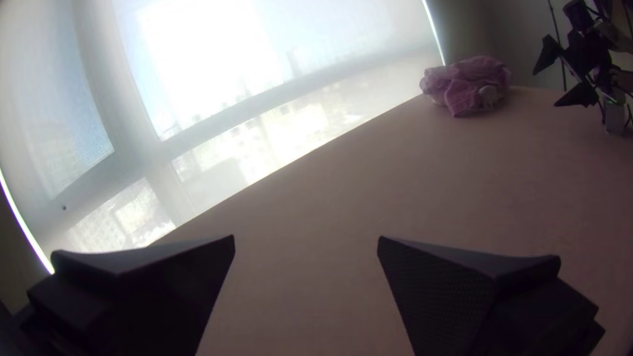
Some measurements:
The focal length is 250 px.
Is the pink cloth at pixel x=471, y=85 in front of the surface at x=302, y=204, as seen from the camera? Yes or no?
no
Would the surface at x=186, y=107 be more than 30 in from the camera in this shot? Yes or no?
no
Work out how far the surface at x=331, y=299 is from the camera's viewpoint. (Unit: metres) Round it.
About 0.21 m.
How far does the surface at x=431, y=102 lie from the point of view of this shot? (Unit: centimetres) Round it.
Its depth is about 67 cm.
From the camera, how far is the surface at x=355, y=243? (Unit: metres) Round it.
Estimated at 0.27 m.
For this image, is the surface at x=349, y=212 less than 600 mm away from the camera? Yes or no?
yes
